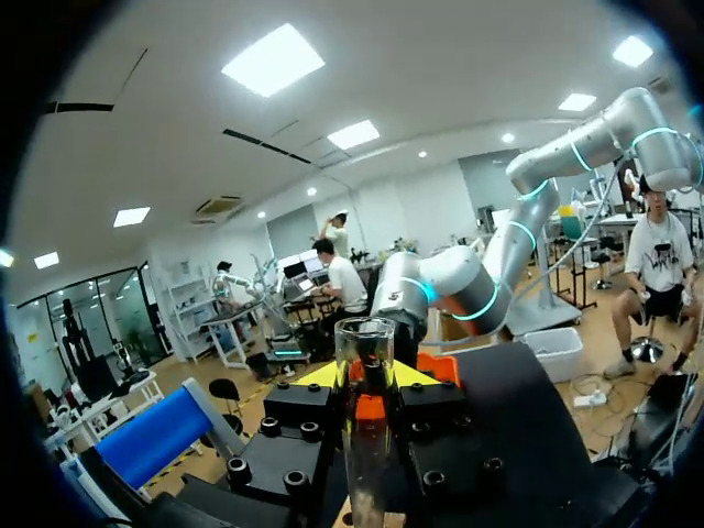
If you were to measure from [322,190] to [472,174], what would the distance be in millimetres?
3368

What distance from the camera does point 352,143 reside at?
9.697 feet

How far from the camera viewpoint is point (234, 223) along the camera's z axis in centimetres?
476.0

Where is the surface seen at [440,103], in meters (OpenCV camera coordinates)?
(0.967, -2.162, 2.243)

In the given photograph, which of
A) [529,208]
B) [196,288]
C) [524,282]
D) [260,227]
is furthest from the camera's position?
[260,227]

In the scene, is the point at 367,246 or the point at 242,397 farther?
the point at 367,246

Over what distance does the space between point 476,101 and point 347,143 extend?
1.93 meters

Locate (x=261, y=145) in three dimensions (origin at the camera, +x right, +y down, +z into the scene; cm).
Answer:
(-120.8, -153.2, 225.8)

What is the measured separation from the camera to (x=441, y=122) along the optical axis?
9.162 feet

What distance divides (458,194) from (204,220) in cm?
542.8

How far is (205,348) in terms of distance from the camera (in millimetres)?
3511

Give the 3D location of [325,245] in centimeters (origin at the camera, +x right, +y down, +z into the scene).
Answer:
(-41.7, -32.0, 249.3)

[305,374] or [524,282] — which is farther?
[524,282]

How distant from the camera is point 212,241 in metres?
4.47

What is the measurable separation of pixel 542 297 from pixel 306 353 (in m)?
2.66

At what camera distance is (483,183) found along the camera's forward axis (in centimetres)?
448.0

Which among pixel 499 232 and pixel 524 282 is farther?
pixel 524 282

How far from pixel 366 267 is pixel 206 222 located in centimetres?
340.3

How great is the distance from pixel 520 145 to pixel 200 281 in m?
7.62

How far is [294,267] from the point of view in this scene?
17.487ft

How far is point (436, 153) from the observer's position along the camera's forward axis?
3.98 m

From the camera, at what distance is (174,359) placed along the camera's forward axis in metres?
3.49

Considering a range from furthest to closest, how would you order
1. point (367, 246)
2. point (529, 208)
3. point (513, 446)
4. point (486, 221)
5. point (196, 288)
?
1. point (367, 246)
2. point (486, 221)
3. point (196, 288)
4. point (529, 208)
5. point (513, 446)
